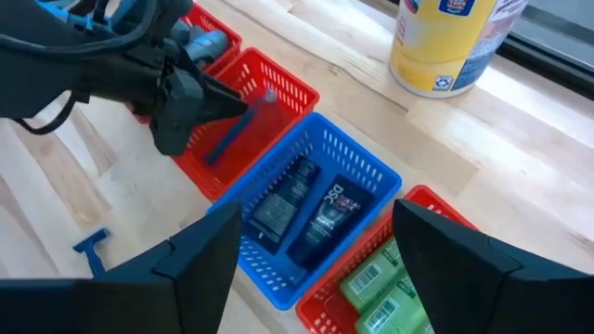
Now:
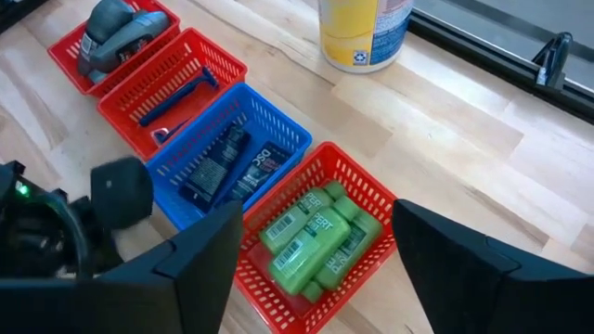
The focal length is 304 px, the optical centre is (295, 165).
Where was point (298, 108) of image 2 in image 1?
[368, 136]
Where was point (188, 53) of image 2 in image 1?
[246, 74]
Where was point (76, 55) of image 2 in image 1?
hidden
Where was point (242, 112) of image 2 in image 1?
[310, 142]
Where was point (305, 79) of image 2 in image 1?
[374, 103]
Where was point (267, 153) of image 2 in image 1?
[340, 189]
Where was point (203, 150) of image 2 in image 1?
[269, 185]
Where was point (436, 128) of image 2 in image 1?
[530, 163]
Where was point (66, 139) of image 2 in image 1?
[115, 164]
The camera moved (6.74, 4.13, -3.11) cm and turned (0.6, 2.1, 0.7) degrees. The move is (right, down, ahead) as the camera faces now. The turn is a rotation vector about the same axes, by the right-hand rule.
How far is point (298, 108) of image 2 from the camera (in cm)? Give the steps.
Match in image 1: (368, 136)
Lens distortion: small
Without the rotation = (368, 136) rotated by (-0.6, -2.1, -0.7) degrees = (356, 139)
Disparity in x = 356 − 298 = 58 px
Pixels from centre = 356 − 295 = 61 px
Depth = (focal length × move right − pixels from centre × move ahead) ÷ disparity = (304 × 6.74 − 61 × (-3.11)) ÷ 58 = (2048.96 − (-189.71)) ÷ 58 = 2238.67 ÷ 58 = 38.6 cm
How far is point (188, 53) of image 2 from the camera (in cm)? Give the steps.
Match in image 1: (246, 74)
Lens distortion: small
Without the rotation = (246, 74) rotated by (-0.6, -2.1, -0.7) degrees = (234, 78)
Disparity in x = 234 − 188 = 46 px
Pixels from centre = 234 − 295 = -61 px
Depth = (focal length × move right − pixels from centre × move ahead) ÷ disparity = (304 × 6.74 − (-61) × (-3.11)) ÷ 46 = (2048.96 − 189.71) ÷ 46 = 1859.25 ÷ 46 = 40.4 cm
